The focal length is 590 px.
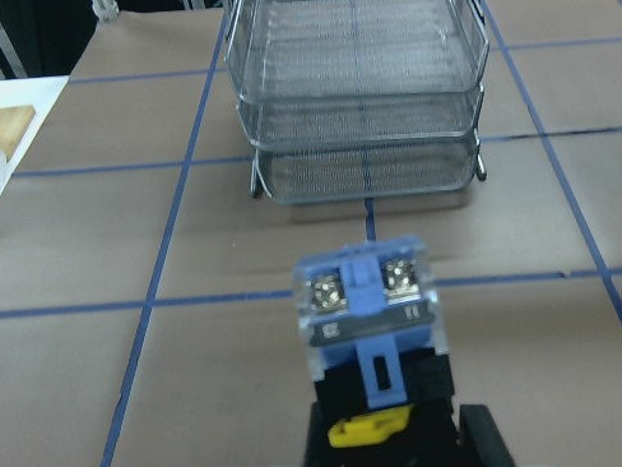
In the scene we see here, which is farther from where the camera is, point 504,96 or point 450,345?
point 504,96

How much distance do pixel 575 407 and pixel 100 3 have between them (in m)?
1.012

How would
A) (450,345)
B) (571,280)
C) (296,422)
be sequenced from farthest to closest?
(571,280) → (450,345) → (296,422)

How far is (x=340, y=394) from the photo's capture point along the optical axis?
134mm

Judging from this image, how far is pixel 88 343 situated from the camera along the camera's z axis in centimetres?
61.3

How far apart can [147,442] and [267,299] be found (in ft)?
0.582

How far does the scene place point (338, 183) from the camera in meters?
0.728

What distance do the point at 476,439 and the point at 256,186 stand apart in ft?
2.053

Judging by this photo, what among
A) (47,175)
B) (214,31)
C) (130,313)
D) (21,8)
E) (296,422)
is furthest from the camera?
(21,8)

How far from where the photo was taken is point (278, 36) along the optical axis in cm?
76.6

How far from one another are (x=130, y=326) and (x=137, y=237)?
0.431 ft

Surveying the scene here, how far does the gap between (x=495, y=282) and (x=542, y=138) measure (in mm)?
267

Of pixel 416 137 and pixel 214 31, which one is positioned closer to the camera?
pixel 416 137

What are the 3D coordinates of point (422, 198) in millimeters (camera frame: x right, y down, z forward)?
(135, -43, 708)

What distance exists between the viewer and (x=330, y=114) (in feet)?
2.124

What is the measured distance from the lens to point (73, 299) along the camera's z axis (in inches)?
25.90

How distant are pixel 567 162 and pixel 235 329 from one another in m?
0.458

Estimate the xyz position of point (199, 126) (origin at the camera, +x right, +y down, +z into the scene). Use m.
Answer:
(-0.160, -0.154, 0.864)

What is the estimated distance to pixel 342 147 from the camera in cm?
66.0

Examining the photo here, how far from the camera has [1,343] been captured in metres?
0.627

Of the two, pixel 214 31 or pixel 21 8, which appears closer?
pixel 214 31

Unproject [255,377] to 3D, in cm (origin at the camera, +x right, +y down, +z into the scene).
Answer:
(-5.2, 13.5, 56.2)

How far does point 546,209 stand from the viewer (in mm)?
670
